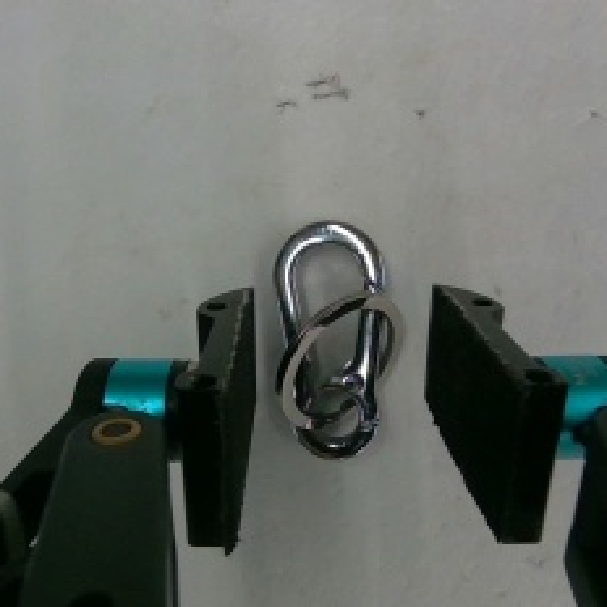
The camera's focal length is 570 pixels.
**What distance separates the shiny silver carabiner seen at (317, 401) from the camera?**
11.9cm

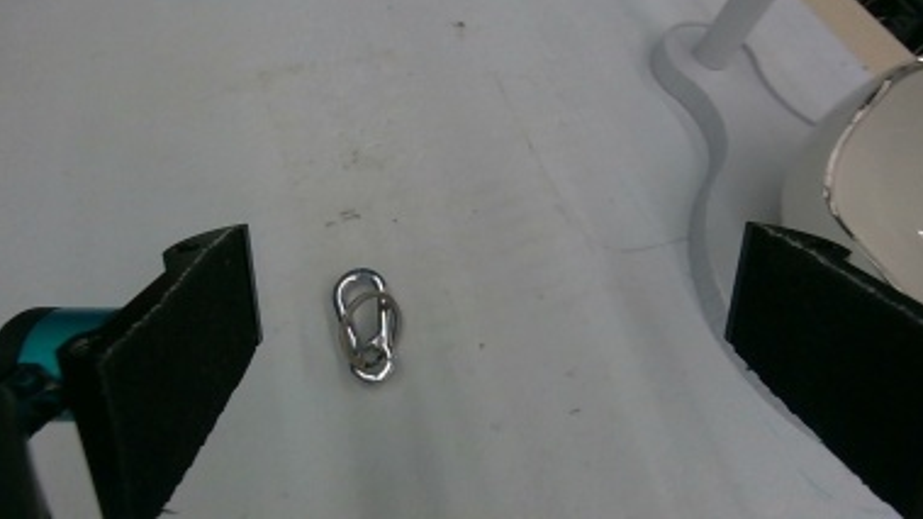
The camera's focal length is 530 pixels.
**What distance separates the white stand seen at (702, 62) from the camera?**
29.9cm

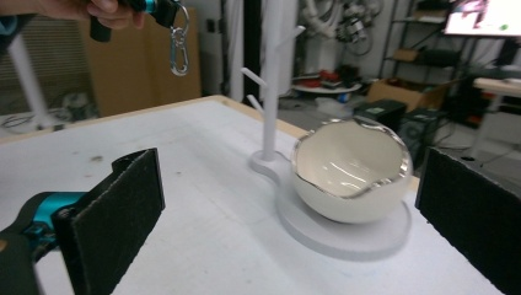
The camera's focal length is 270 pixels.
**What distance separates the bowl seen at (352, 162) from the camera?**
35.8cm

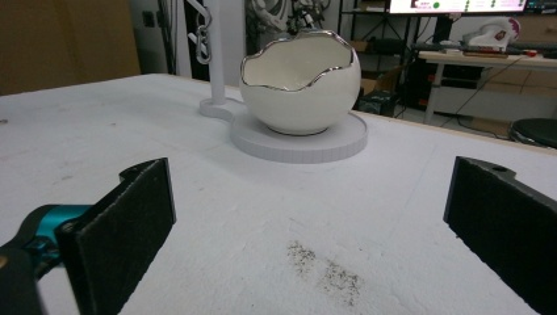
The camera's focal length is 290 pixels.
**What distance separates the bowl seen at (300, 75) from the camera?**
36.6cm

